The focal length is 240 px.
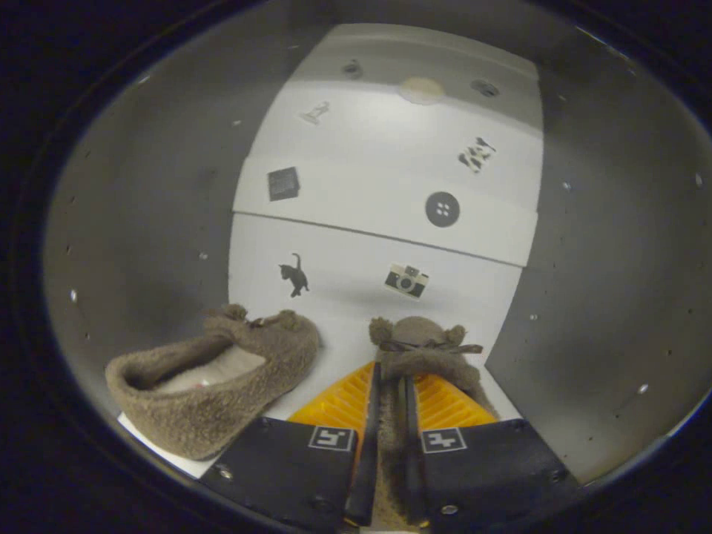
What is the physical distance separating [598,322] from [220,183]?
0.369 m

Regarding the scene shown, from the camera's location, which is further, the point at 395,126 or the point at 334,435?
the point at 395,126

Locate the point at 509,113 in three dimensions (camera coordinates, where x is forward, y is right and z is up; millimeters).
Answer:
(200, 179, 229)

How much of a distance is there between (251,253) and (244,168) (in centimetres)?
11.6

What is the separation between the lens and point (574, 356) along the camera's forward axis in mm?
119

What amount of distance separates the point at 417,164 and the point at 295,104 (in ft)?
0.579

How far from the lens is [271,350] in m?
0.168

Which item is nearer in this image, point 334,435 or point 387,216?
point 334,435

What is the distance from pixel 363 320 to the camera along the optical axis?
0.269 meters

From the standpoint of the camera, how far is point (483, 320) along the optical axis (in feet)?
0.820

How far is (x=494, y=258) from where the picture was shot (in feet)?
0.777

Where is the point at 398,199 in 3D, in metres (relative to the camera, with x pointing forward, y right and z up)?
(0.239, 0.042, 0.080)

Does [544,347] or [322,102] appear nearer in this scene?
[544,347]

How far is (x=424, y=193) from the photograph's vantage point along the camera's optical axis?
235 millimetres

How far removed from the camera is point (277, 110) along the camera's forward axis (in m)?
0.228

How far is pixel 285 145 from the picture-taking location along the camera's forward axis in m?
0.237

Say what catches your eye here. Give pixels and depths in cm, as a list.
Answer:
- white shelf [350, 279]: 26.1 cm

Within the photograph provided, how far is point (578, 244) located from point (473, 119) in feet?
0.656
